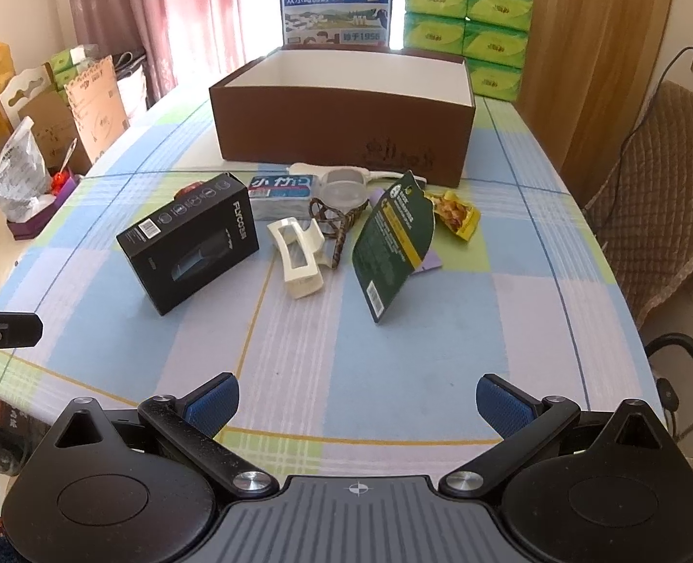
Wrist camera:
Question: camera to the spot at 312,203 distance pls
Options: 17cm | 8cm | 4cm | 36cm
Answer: 36cm

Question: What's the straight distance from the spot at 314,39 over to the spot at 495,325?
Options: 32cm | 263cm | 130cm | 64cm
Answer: 64cm

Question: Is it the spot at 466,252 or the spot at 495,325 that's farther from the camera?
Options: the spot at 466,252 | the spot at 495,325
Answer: the spot at 466,252

